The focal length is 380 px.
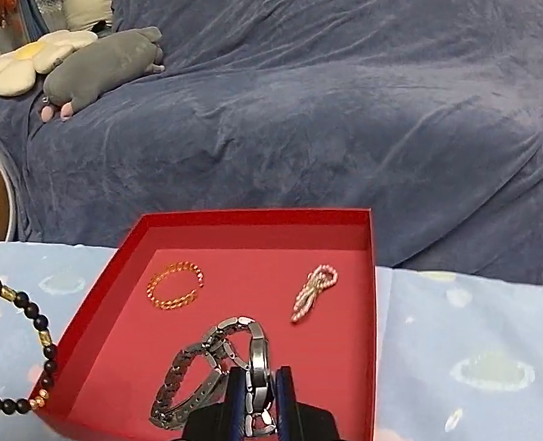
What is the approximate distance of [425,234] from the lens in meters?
0.741

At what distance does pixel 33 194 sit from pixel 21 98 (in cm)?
33.4

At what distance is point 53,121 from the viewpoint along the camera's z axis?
3.382 feet

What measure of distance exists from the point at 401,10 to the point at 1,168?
131.4 centimetres

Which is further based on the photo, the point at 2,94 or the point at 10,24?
the point at 10,24

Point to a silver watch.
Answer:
(210, 378)

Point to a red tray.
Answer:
(367, 310)

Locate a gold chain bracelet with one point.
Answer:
(176, 286)

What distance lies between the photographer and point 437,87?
29.94 inches

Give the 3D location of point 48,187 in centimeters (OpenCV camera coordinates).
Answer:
(-68.9, -12.5, 103.5)

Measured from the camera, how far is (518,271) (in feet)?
2.247

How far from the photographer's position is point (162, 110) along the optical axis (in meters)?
0.887

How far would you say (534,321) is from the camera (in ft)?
0.885

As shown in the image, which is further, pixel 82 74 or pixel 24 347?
pixel 82 74

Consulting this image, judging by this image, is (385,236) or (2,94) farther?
(2,94)

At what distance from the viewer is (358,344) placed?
0.285 m

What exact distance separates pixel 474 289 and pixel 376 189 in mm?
463

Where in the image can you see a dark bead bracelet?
(13,347)

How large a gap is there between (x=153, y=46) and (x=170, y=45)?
0.107 m

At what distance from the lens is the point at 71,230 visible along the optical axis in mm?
1075

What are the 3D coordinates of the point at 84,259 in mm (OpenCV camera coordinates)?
(-234, 43, 434)
